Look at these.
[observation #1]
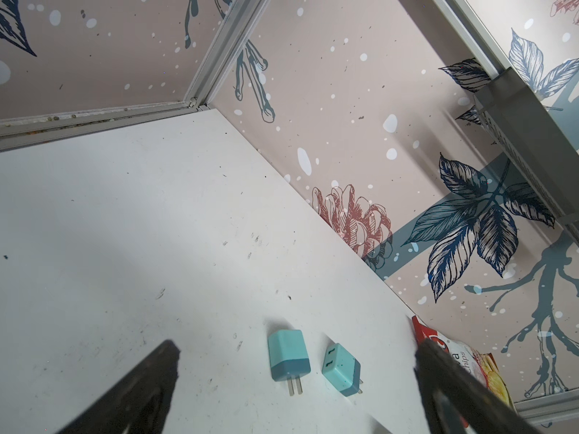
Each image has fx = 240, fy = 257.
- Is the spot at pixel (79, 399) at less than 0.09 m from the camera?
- no
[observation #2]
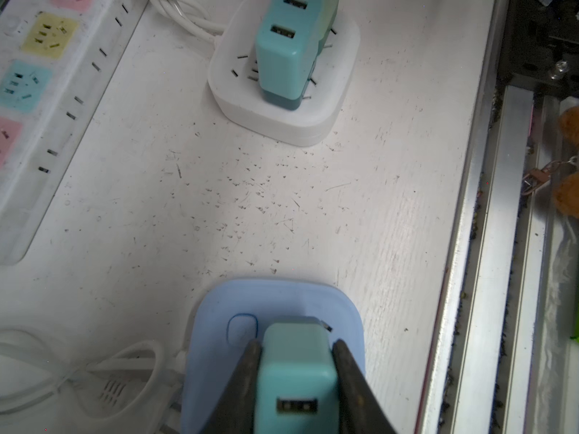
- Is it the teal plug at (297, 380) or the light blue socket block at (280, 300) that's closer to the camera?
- the teal plug
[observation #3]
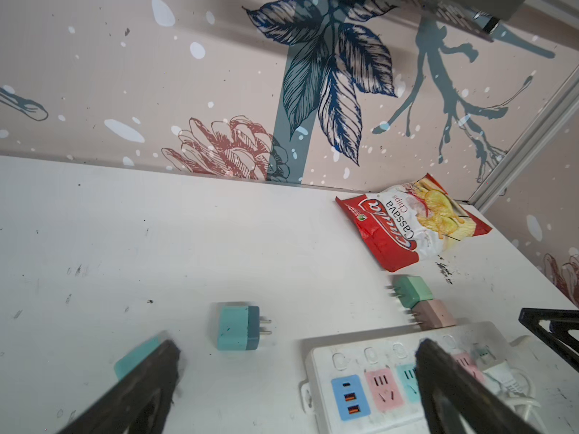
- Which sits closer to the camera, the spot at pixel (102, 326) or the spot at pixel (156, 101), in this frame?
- the spot at pixel (102, 326)
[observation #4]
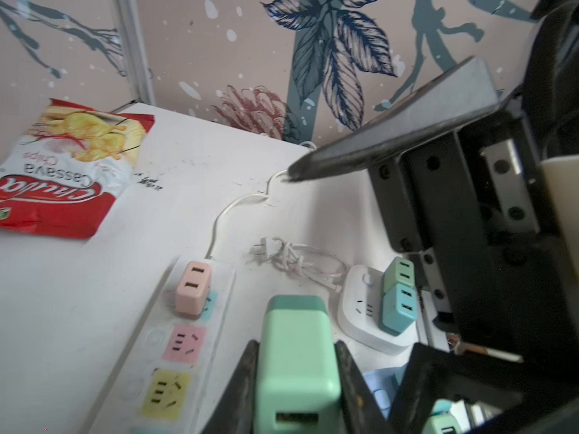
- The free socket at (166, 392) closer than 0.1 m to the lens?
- no
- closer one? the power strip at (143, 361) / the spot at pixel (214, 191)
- the power strip at (143, 361)
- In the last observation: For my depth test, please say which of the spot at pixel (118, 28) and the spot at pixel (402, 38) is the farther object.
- the spot at pixel (118, 28)
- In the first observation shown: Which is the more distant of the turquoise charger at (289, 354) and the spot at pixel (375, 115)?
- the spot at pixel (375, 115)
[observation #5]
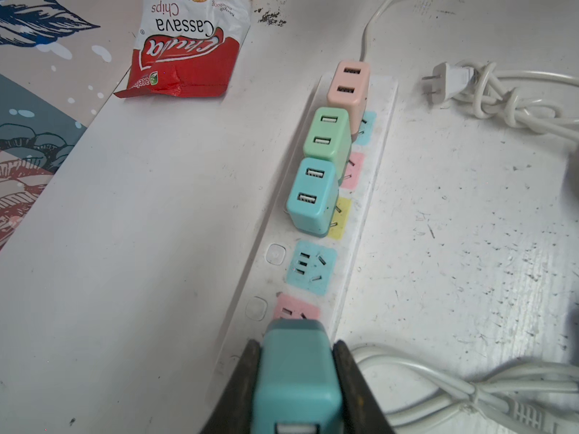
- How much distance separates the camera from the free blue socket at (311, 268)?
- 0.192 m
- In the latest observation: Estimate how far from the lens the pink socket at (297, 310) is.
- 0.185 m
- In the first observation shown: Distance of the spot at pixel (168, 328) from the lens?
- 0.238 m
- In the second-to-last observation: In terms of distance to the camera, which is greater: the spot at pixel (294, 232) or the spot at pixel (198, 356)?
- the spot at pixel (294, 232)
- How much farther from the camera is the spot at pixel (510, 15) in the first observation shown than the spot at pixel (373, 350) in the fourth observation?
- 0.077 m
